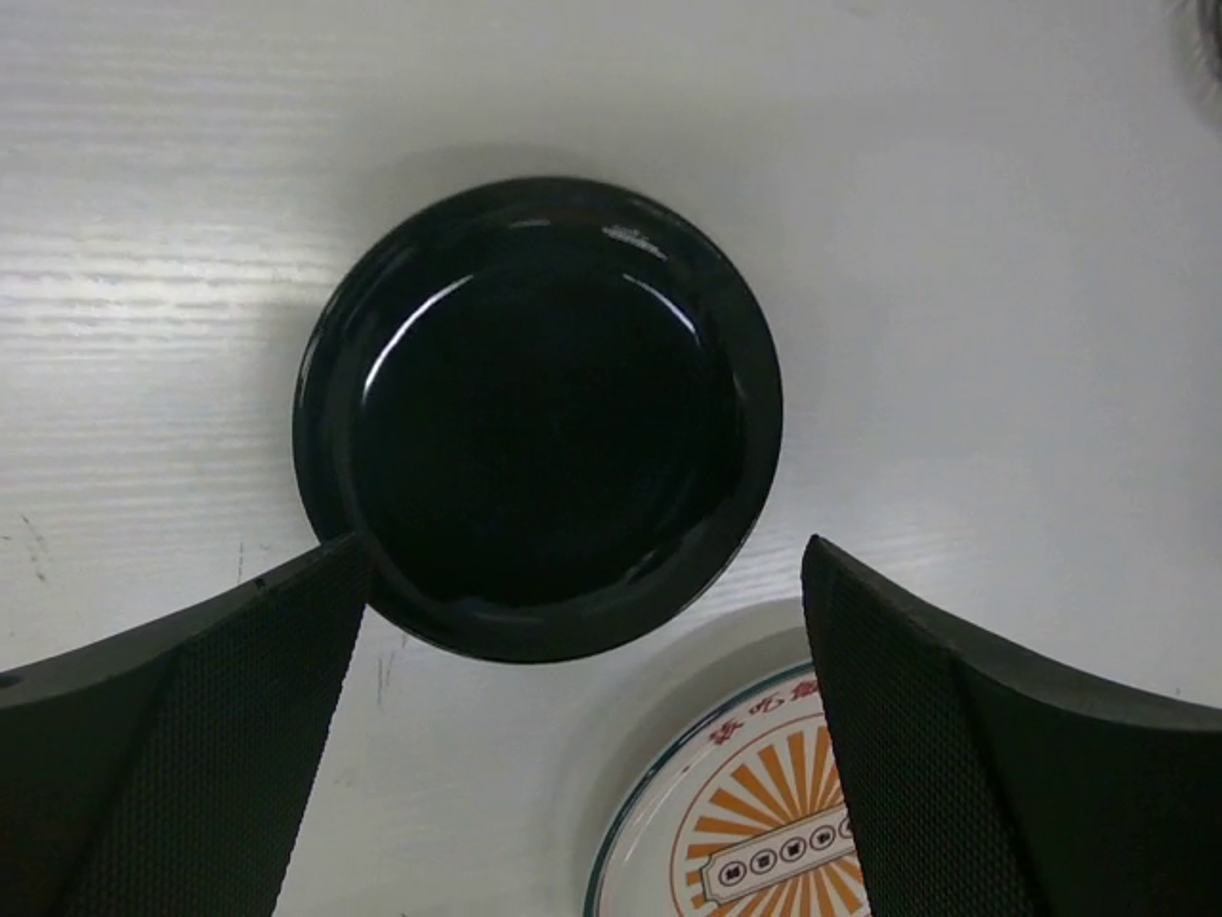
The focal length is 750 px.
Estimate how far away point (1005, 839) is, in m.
0.07
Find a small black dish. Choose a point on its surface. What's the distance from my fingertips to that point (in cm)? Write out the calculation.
Where the fingertips would meet: pixel (580, 549), depth ≈ 14.9 cm
Small black dish: pixel (537, 411), depth ≈ 23.0 cm
Ahead = object depth − fingertip depth = 23.0 − 14.9 = 8.1 cm
Right of the fingertips ≈ -1.6 cm
Down from the fingertips ≈ -3.3 cm
Total distance = √(ahead² + right² + down²) = √(8.1² + (-1.6)² + (-3.3)²) = 8.9 cm
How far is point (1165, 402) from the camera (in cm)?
31.2
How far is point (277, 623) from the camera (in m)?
0.11
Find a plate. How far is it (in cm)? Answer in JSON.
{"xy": [732, 830], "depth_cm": 30.4}
